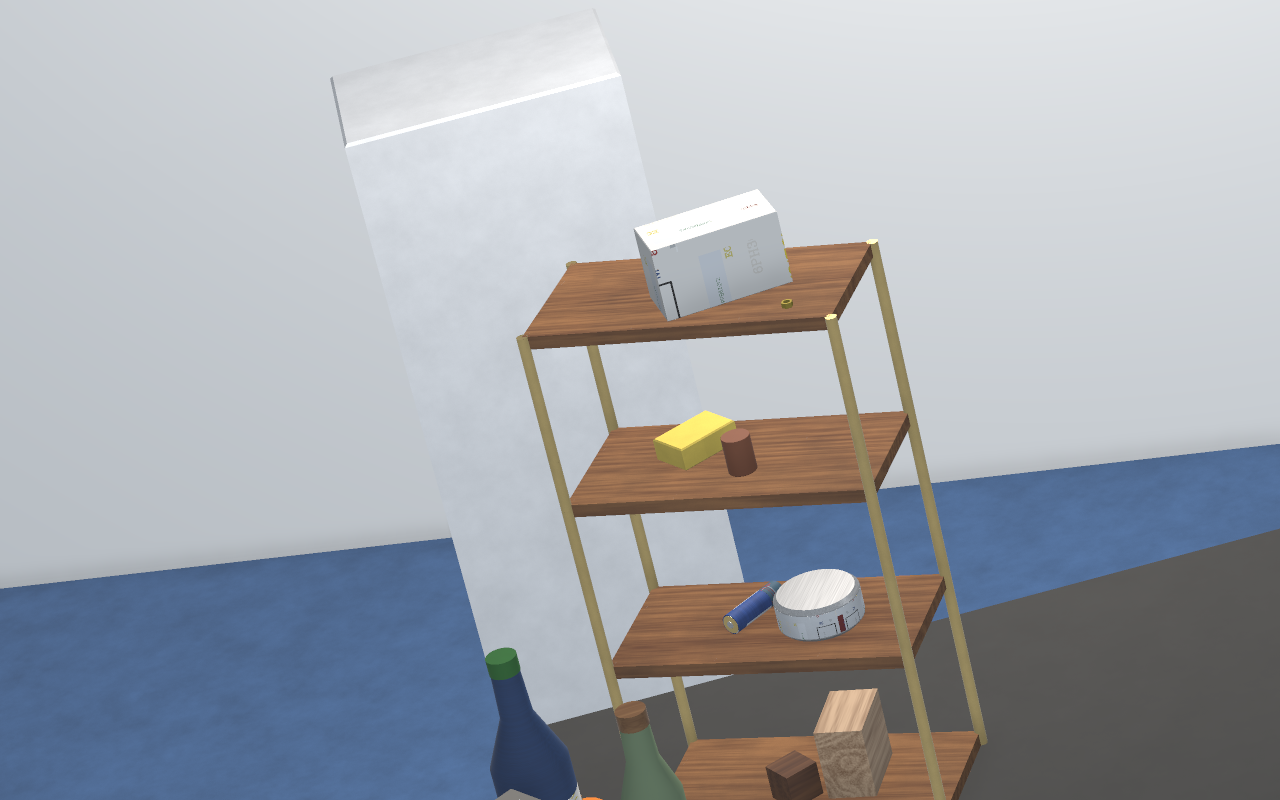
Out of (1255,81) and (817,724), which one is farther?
(1255,81)

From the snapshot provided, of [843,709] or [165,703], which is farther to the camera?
[165,703]

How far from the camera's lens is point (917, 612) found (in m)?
4.192

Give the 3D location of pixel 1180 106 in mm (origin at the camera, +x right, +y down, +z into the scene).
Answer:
(771, -419, 6262)

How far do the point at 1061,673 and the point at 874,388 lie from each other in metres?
2.170

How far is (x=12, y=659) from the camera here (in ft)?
22.244

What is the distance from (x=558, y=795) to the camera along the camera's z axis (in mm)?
4102

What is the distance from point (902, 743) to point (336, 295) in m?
2.472

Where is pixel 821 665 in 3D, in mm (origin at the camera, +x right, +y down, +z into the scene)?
(172, 251, 4157)

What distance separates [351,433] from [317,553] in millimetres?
227

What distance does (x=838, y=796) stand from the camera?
4.271 metres

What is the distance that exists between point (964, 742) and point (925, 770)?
5.6 centimetres

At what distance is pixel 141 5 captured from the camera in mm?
6475

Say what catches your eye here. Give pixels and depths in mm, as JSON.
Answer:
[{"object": "bottle", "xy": [525, 739], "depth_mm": 4085}]

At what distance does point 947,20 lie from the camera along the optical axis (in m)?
6.263

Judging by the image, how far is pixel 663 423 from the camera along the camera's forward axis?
5.732 meters

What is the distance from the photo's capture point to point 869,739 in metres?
4.251
